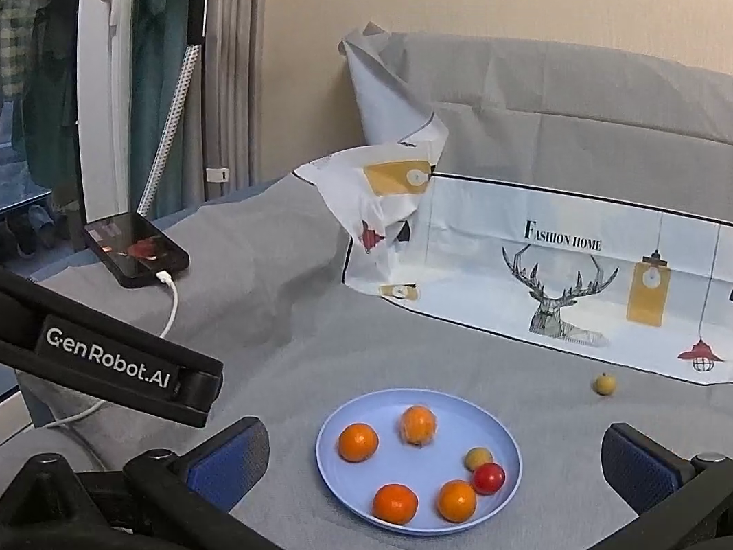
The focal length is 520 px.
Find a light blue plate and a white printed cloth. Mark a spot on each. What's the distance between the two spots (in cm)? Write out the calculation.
Light blue plate: at (337, 461), depth ≈ 46.7 cm
White printed cloth: at (646, 283), depth ≈ 77.0 cm
Offset in the image plane ≈ 46.5 cm
Depth offset = 77.0 - 46.7 = 30.3 cm
Straight-line distance = √(offset in the image plane² + depth offset²) = √(46.5² + 30.3²) = 55.5 cm
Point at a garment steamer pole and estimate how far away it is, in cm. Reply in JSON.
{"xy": [196, 3], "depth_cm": 73.1}
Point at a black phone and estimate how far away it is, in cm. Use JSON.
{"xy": [134, 250], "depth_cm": 45.6}
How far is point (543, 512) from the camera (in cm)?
44.4
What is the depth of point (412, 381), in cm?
61.1
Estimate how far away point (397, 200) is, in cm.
82.6
